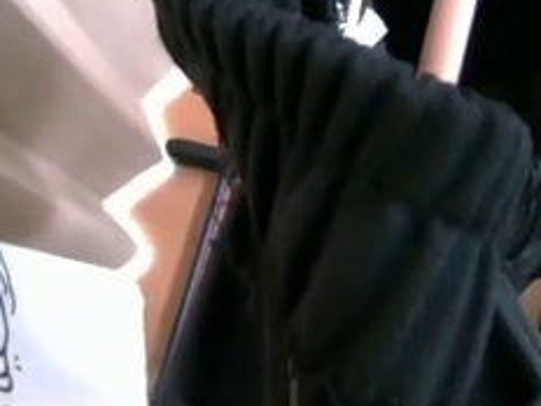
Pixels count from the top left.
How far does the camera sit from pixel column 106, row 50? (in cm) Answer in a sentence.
Relative to the camera, pixel column 106, row 50 sits at a depth of 119.8 centimeters.

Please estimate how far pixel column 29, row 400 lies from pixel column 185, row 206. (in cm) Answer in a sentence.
In the real scene, pixel column 29, row 400 and pixel column 185, row 206 are separated by 72.6 centimeters, point to point.

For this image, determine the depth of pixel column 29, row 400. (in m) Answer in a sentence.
Pixel column 29, row 400 has a depth from the camera of 0.624 meters.

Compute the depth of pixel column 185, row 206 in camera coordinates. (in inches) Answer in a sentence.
From the viewpoint of this photo, pixel column 185, row 206 is 52.4 inches away.

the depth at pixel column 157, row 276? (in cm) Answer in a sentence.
Relative to the camera, pixel column 157, row 276 sits at a depth of 130.5 centimeters.

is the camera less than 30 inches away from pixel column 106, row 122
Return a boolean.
False

